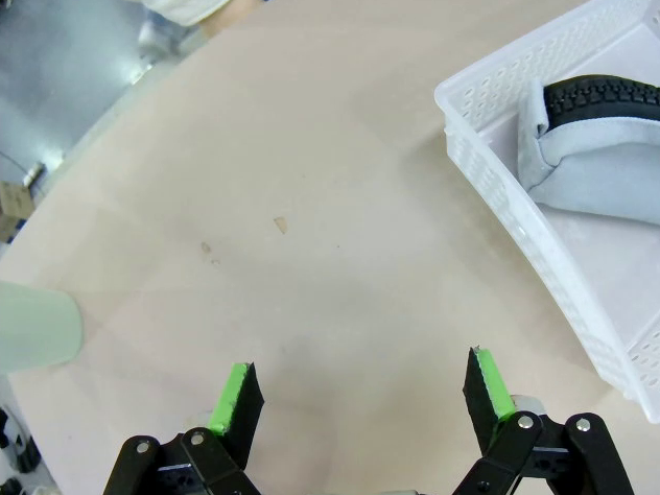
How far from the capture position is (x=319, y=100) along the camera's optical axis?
272mm

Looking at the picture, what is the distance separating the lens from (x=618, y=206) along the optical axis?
18.4 centimetres

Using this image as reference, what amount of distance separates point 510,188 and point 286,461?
0.23 m

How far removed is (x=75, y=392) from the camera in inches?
11.10

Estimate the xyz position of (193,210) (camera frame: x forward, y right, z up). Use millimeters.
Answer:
(279, -105, 29)

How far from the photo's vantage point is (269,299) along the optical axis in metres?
0.26

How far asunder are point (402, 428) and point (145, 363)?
202 mm

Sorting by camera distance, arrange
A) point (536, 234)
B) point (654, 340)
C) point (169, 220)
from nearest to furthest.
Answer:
point (536, 234) < point (654, 340) < point (169, 220)

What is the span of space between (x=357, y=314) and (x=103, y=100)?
4.988 feet

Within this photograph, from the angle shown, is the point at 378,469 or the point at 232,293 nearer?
the point at 378,469

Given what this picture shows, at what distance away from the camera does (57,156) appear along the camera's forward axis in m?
1.32

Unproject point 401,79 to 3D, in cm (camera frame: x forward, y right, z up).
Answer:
(26.2, 5.3, 12.6)

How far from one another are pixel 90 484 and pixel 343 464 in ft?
0.86

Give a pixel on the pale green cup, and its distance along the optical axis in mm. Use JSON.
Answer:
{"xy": [34, 328], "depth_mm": 232}

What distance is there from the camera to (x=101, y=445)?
0.27 metres

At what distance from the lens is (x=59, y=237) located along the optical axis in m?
0.31

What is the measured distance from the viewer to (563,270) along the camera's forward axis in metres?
0.16
